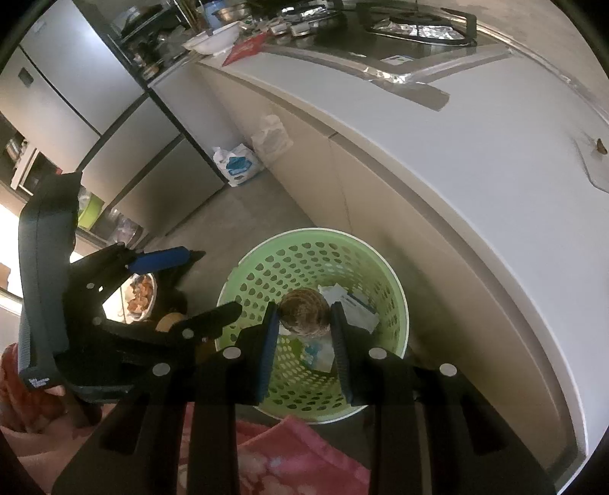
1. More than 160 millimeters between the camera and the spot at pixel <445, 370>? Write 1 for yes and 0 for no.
0
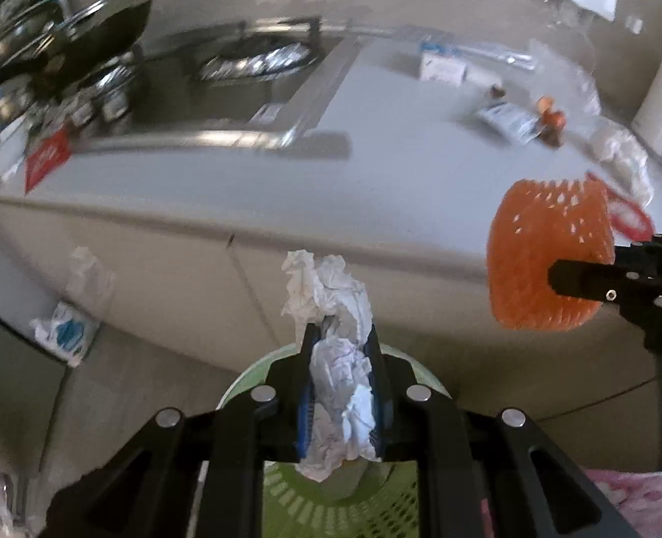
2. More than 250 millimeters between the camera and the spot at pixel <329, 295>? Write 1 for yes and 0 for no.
0
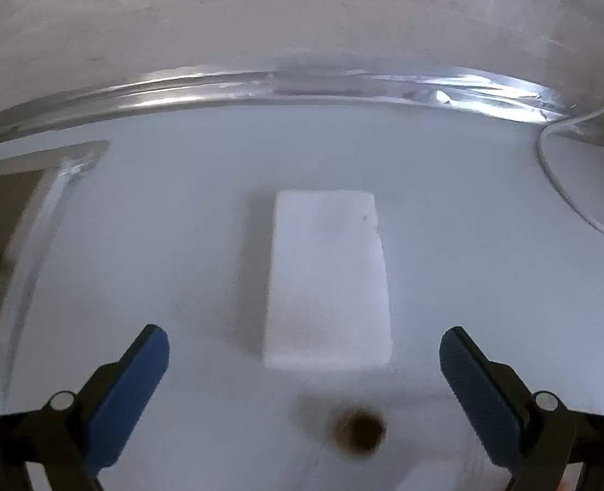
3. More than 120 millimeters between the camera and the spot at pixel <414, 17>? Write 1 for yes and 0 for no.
1
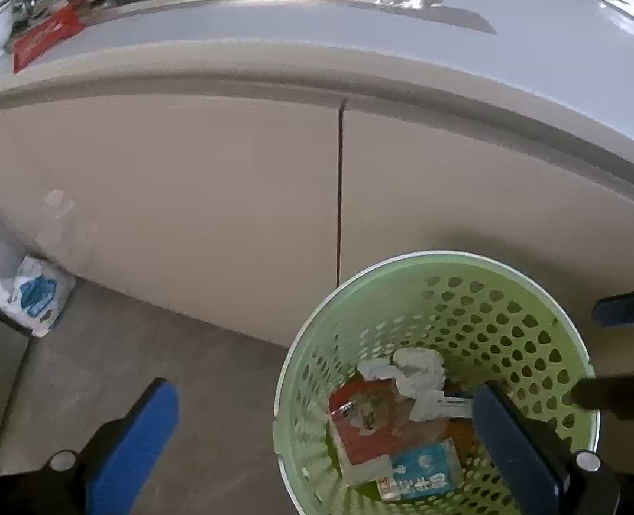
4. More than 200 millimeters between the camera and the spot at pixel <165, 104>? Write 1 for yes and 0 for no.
1
